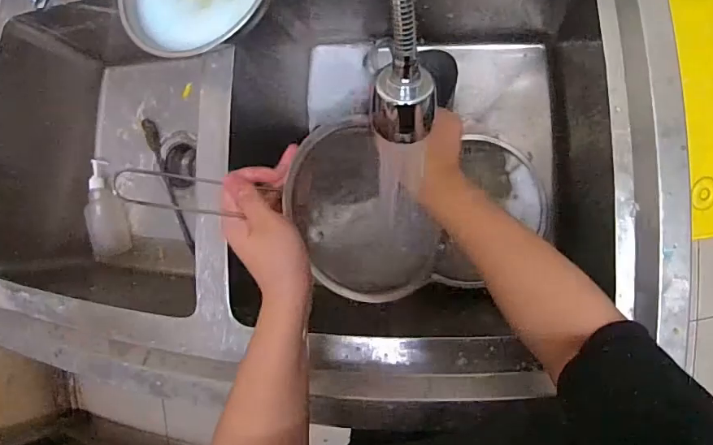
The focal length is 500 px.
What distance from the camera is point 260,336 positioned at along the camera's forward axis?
0.399 m

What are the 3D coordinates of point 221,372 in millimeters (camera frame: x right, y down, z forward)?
(-144, 166, 509)

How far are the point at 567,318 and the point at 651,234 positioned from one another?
15.1 centimetres

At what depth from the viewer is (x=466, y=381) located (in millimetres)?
478

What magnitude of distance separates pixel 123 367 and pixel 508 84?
69.0 centimetres

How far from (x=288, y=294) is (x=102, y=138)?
0.683 meters

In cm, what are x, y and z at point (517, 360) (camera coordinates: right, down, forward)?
(15.9, 14.6, 48.0)

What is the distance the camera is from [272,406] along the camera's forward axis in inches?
15.00

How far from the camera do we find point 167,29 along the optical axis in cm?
46.4

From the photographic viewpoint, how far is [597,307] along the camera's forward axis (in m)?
0.360

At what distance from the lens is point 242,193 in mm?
396

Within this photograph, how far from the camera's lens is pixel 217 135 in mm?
521

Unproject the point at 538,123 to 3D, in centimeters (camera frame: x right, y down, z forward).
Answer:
(28.2, -14.8, 72.7)

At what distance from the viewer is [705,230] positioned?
639 millimetres

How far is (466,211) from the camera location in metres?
0.434

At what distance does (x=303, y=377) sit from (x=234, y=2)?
367 millimetres
